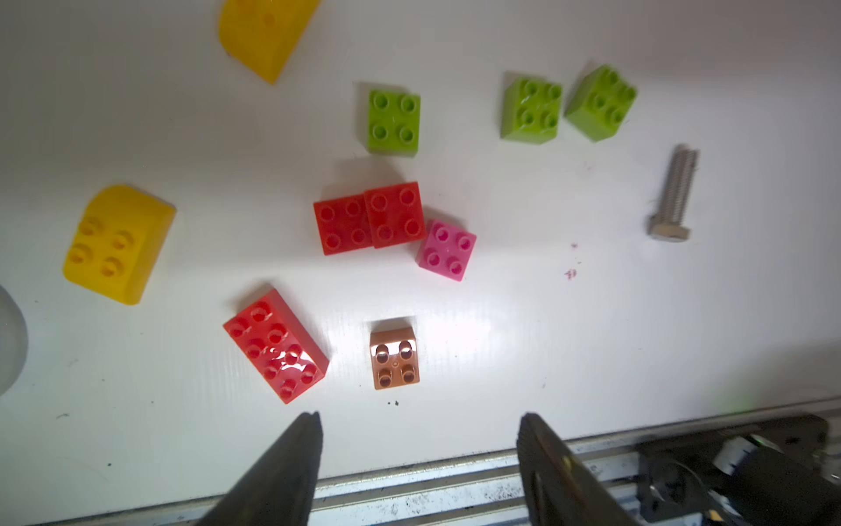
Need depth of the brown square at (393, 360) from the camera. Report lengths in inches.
About 7.8 in from the camera.
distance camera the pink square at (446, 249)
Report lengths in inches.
7.5 in or so.
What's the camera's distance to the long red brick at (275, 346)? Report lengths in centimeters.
About 18.2 cm from the camera.
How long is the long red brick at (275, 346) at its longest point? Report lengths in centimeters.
Maybe 6.1 cm.
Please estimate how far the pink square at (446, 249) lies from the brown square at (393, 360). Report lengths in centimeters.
I'd say 7.8 cm.
